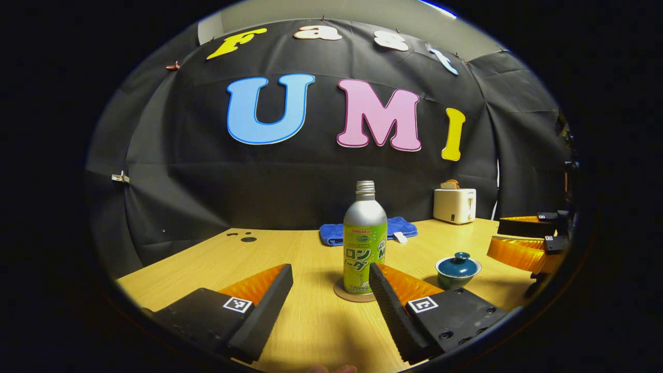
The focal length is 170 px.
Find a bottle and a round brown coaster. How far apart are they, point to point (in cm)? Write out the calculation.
Bottle: at (364, 220), depth ≈ 20.7 cm
Round brown coaster: at (355, 298), depth ≈ 19.8 cm
Difference across the image ≈ 14.2 cm
Depth difference = 20.7 − 19.8 = 0.9 cm
Total distance = √(difference across the image² + depth difference²) = √(14.2² + 0.9²) = 14.2 cm
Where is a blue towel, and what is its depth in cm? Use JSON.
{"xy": [397, 223], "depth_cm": 59.3}
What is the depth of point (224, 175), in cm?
51.5
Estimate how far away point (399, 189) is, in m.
0.630
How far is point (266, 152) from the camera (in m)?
0.523
